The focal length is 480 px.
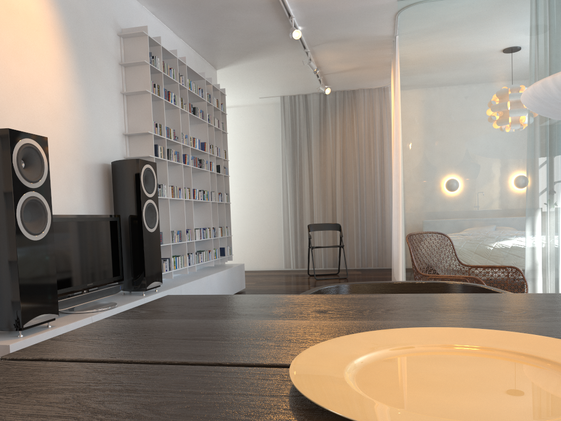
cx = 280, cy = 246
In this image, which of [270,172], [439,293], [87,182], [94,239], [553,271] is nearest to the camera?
[439,293]

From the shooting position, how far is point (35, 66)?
2.94 meters

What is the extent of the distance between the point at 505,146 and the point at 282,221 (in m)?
4.01

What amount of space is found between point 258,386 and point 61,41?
11.1 feet

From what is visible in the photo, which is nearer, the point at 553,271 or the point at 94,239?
the point at 94,239

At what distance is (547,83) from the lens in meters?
2.91

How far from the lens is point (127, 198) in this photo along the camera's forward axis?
11.6 feet

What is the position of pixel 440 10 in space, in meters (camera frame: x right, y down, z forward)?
(1.42, -2.10, 4.32)

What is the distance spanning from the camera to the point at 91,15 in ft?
11.5

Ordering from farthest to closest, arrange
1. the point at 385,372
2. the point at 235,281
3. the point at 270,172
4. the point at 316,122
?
the point at 270,172 > the point at 316,122 > the point at 235,281 > the point at 385,372

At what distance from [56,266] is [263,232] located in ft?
18.0

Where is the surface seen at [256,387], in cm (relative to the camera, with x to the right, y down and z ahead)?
(-2, 15, 51)

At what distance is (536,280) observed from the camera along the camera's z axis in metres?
4.29

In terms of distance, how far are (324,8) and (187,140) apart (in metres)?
1.77

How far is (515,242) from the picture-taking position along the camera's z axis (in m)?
4.31

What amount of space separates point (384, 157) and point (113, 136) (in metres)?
4.64

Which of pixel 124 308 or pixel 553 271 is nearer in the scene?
pixel 124 308

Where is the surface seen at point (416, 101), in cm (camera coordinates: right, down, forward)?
(123, -132, 441)

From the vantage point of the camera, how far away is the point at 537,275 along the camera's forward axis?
14.1 ft

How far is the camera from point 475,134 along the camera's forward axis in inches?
170

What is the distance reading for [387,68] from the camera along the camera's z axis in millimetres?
6392

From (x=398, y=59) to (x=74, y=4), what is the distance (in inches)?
130
